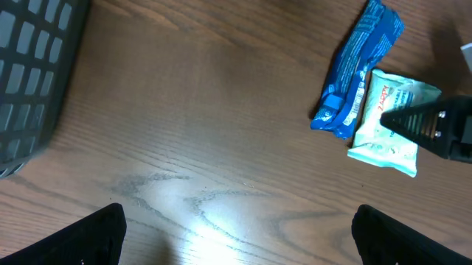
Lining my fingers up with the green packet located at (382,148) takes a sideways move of 7.7 inches to the right.
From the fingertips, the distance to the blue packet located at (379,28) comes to 12.3 inches.
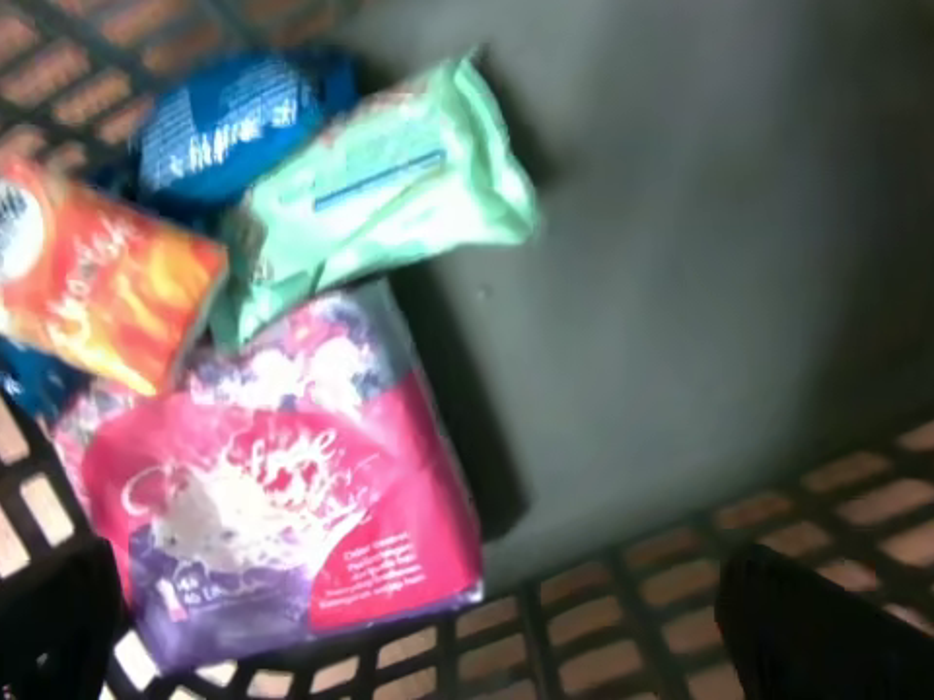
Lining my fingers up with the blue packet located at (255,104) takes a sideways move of 2.1 inches to the left.
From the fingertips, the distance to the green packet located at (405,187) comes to 5.5 inches.
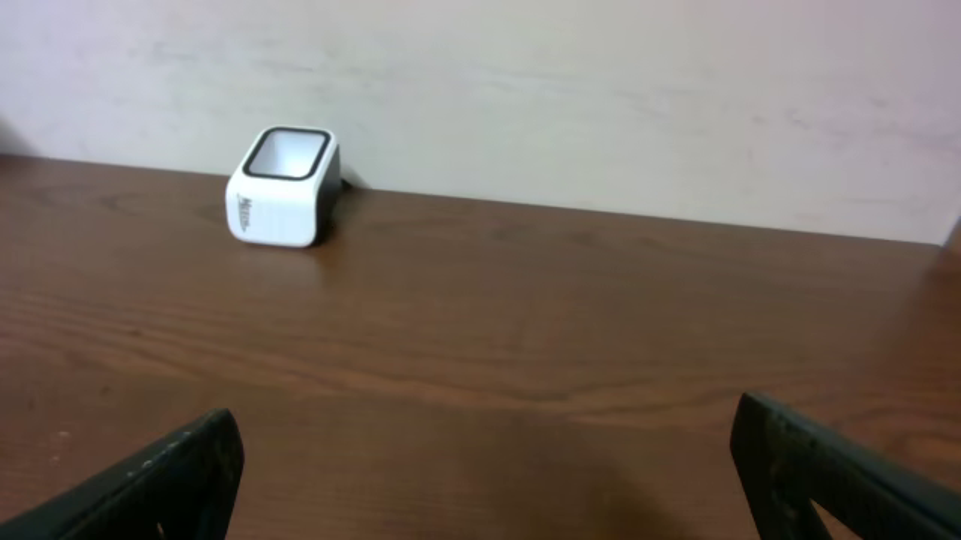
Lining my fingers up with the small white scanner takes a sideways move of 7.2 inches to the left.
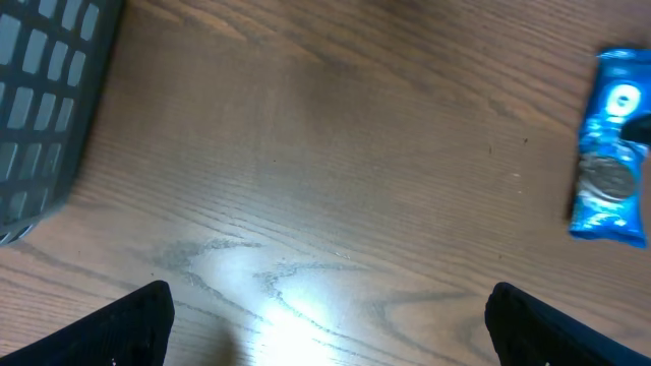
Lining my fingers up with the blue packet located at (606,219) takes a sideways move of 11.1 inches to the right.
